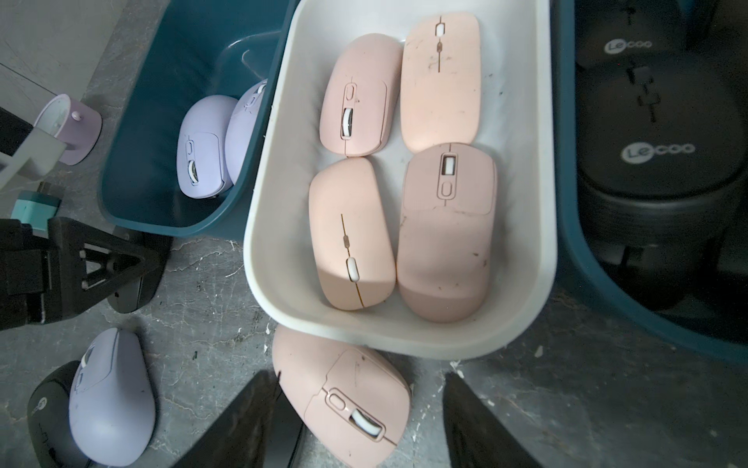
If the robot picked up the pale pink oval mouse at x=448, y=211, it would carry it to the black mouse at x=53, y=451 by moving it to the left in the frame.
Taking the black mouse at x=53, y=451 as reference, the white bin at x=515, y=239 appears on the right side in the photo.
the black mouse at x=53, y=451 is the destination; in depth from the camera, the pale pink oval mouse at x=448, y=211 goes farther
